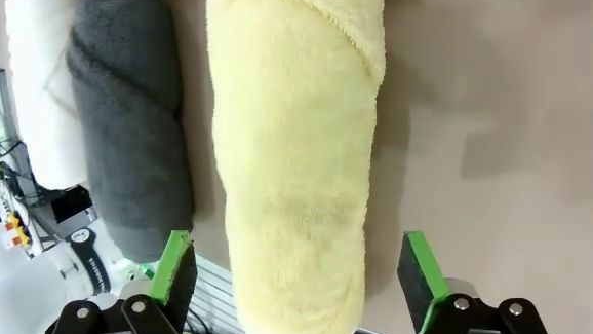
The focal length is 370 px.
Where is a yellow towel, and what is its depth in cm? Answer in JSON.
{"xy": [295, 146], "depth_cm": 14.2}
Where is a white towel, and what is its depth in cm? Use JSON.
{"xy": [39, 84], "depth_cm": 28.8}
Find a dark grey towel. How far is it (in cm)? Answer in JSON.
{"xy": [126, 105], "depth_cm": 21.4}
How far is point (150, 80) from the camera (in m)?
0.22
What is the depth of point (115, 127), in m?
0.22
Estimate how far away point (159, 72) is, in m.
0.22
